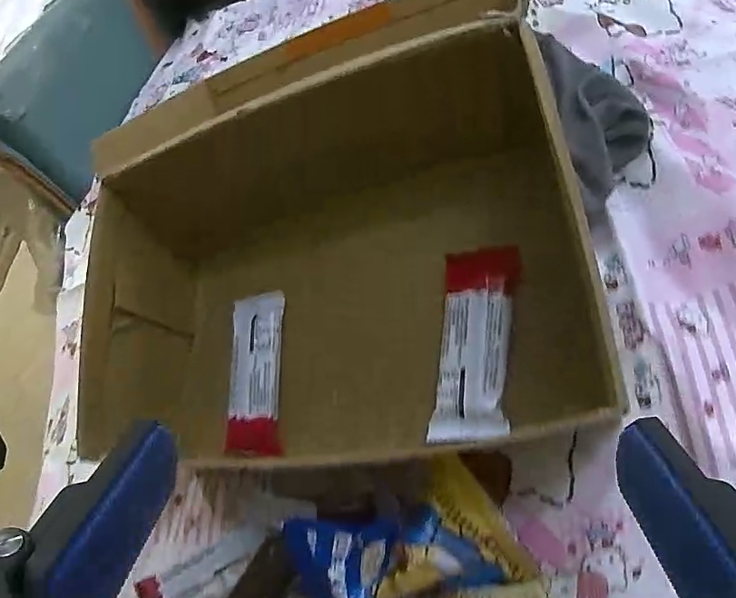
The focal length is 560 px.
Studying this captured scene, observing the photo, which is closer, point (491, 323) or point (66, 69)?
point (491, 323)

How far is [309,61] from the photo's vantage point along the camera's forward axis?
442mm

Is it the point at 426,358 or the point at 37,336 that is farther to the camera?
the point at 37,336

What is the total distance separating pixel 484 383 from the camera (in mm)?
284

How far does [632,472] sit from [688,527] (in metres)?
0.02

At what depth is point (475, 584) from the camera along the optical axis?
0.23 meters

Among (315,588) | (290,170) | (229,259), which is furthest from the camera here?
(229,259)

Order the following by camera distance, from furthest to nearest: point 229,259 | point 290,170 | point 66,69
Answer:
point 66,69 > point 229,259 > point 290,170

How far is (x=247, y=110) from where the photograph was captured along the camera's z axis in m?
0.29

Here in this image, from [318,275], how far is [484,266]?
0.11 meters

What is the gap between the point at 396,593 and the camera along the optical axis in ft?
0.71

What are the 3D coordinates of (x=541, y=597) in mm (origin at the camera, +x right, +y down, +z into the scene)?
(73, 131, 210)

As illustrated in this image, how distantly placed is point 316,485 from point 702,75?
373 mm

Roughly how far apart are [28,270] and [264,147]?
6.475ft

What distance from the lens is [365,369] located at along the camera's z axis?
1.065 ft

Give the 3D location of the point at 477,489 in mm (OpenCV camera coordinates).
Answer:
(50, 88, 244)

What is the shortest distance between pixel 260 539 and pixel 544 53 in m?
0.36

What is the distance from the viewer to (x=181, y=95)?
0.44 meters

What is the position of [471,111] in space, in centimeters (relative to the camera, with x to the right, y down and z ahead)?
(5.7, -10.4, 29.5)

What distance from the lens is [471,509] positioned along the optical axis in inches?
9.44

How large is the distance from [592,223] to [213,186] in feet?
0.79

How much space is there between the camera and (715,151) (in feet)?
0.96

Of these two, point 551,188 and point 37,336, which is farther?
point 37,336
